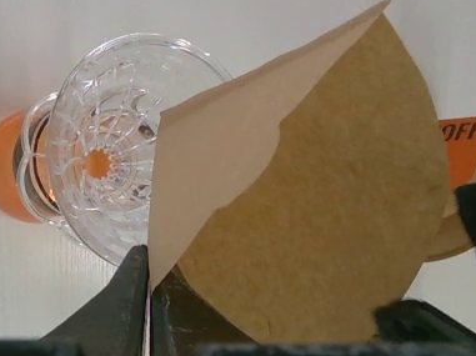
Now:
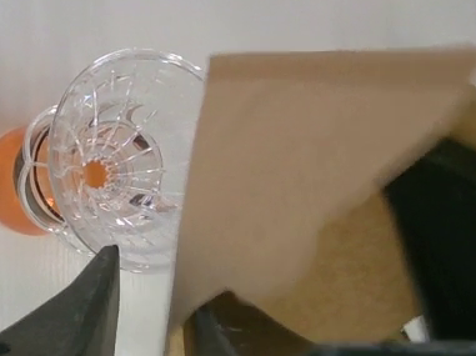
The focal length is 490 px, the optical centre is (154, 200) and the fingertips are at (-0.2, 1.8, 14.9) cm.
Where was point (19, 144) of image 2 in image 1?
[18, 132]
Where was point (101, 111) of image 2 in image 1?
[104, 100]
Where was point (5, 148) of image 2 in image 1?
[4, 133]
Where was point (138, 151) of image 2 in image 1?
[142, 140]
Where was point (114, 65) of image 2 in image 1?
[117, 52]
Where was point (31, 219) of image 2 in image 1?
[30, 211]
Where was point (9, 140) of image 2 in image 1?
[8, 125]
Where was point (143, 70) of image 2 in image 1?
[148, 56]
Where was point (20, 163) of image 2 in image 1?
[19, 153]
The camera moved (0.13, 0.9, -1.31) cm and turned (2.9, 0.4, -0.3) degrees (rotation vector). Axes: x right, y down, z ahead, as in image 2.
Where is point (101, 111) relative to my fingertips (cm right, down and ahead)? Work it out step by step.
Same point in image 1: (104, 100)
Lens distortion: small
Corrected for the turn = (104, 100) rotated by (-2.9, -0.4, 0.3) degrees = (101, 125)
Disparity in y = 125 - 111 = 14 px
Pixels from centre = 125 - 200 = -75 px
Depth = (focal length * move down - pixels from centre * move ahead) / disparity = (490 * 0.9 - (-75) * (-1.31)) / 14 = (441 - 98.25) / 14 = 342.75 / 14 = 24.5 cm
Right of the camera = (x - centre x) * depth / focal length = (101 - 154) * 24.5 / 490 = -2.6 cm
Down from the camera = (y - centre y) * depth / focal length = (111 - 200) * 24.5 / 490 = -4.5 cm
From the fingertips = (right, down, depth) - fingertips = (-2.6, -4.5, 24.5) - (-0.2, 1.8, 14.9) = (-2.4, -6.3, 9.6) cm
Between the fingers? no
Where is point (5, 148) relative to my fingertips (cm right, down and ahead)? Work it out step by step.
Same point in image 1: (4, 133)
Lens distortion: small
Corrected for the turn = (4, 133) rotated by (-2.9, -0.4, 0.3) degrees = (1, 157)
Disparity in y = 157 - 148 = 9 px, too small to triangulate
Depth by eye: about 37.1 cm
Right of the camera = (x - centre x) * depth / focal length = (5 - 154) * 37.1 / 490 = -11.3 cm
Down from the camera = (y - centre y) * depth / focal length = (148 - 200) * 37.1 / 490 = -3.9 cm
From the fingertips = (right, down, depth) - fingertips = (-11.3, -3.9, 37.1) - (-0.2, 1.8, 14.9) = (-11.1, -5.7, 22.2) cm
Between the fingers? no
